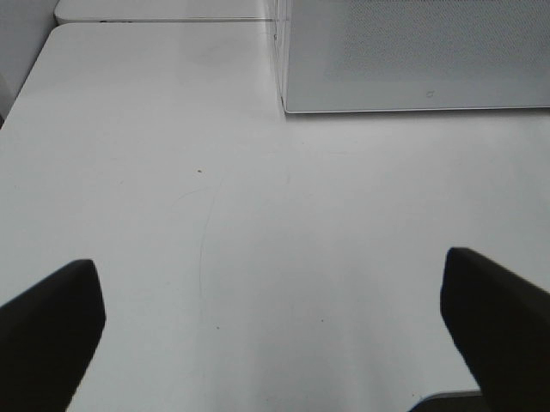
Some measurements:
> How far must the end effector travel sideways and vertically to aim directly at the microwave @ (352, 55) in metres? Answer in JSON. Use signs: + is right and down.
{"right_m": 0.096, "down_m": -0.041}
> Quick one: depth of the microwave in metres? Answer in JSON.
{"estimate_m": 0.482}
